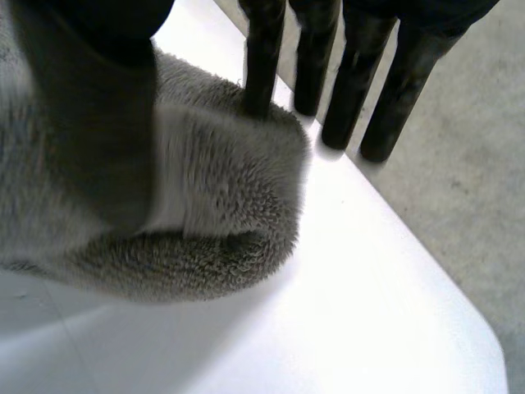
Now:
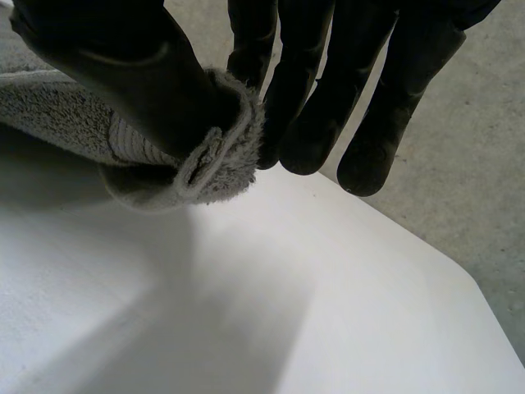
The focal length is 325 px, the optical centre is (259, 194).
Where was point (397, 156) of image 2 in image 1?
[458, 184]
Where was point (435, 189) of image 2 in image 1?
[491, 234]
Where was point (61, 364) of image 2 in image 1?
out of view
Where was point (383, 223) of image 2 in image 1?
[415, 253]
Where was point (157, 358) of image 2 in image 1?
[37, 350]
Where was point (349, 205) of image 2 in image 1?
[381, 222]
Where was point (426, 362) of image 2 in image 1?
out of view
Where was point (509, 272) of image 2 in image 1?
out of view
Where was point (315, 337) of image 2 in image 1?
[254, 374]
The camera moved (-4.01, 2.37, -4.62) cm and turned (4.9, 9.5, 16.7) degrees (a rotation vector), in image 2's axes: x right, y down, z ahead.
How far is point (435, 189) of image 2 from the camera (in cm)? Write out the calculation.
In image 1: (491, 234)
Lens distortion: small
Without the rotation = (491, 234) rotated by (-4.9, -9.5, -16.7) degrees = (424, 202)
Parallax in y = 202 − 189 = 13 px
Pixels from centre = 202 − 194 = 8 px
Depth = (focal length × move down − pixels from centre × move ahead) ÷ parallax = (325 × 2.37 − 8 × (-4.62)) ÷ 13 = (770.25 − (-36.96)) ÷ 13 = 807.21 ÷ 13 = 62.1 cm
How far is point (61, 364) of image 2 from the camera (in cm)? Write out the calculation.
In image 1: out of view, so can't triangulate
Estimated depth ≈ 13.8 cm
